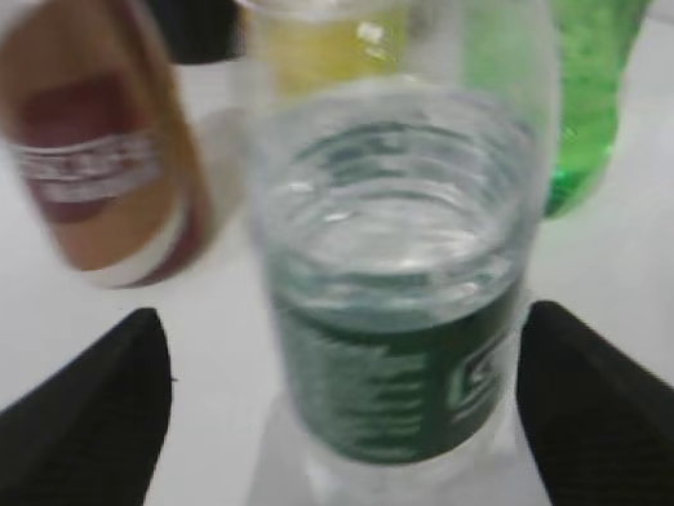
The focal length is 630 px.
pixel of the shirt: not in the image
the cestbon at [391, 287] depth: 4.1 in
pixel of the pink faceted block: pink faceted block not visible
